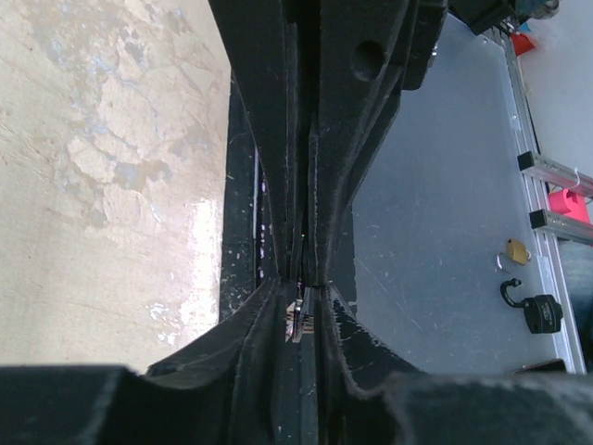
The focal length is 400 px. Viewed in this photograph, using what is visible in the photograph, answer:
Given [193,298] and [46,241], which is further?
[193,298]

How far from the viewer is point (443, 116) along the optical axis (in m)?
0.629

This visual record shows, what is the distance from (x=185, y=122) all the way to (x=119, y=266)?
5.95 inches

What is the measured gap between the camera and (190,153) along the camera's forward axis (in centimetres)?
38.4

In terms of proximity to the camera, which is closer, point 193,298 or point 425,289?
point 193,298

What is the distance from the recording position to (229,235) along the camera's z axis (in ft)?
1.248

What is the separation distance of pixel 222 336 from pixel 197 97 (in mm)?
358

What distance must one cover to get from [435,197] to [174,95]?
1.195 ft

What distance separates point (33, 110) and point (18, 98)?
0.044 feet

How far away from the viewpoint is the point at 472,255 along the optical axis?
0.562 m

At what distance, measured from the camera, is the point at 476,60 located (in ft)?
2.449

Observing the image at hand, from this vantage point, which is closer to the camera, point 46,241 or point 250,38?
point 250,38

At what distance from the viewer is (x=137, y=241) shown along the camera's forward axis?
0.336 meters

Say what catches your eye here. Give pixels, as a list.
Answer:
- key [296,318]

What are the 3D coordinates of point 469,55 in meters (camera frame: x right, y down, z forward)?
(0.330, -0.318, 0.737)

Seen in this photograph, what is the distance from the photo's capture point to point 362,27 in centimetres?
8.7

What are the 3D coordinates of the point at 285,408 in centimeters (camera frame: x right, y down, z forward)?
(-0.9, 16.6, 35.3)

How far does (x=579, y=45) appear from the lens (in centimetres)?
234.9
